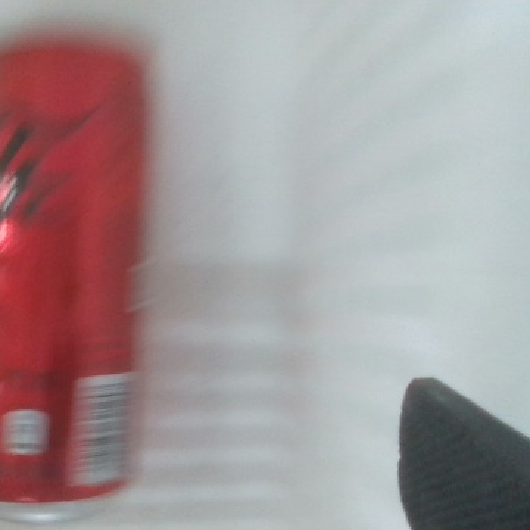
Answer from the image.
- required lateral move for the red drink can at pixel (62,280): Left.
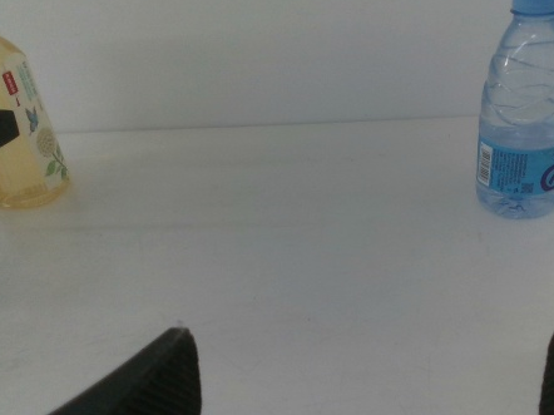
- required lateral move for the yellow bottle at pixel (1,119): Left.
